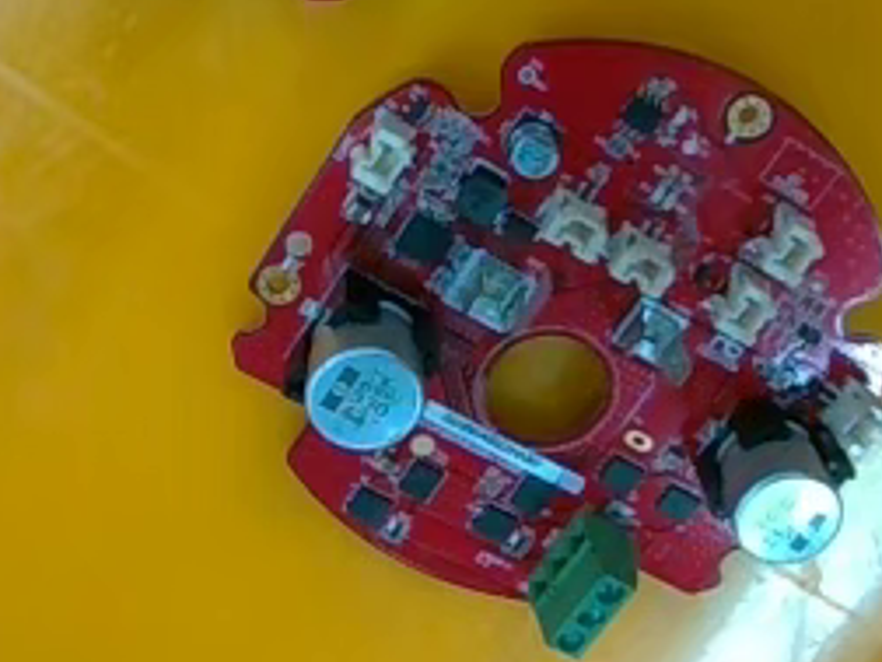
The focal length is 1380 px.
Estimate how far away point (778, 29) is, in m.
0.202
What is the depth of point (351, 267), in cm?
19.3
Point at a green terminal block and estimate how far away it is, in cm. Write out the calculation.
Position in the image: (582, 576)
Opposite edges: (542, 630), (622, 528)
Apparent size = √((622 − 542)² + (630 − 528)²) = 130 px
True size ≈ 1.9 cm
Depth = focal length × true size / apparent size = 1380 × 1.9 / 130 = 20.2 cm
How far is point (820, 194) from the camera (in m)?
0.196
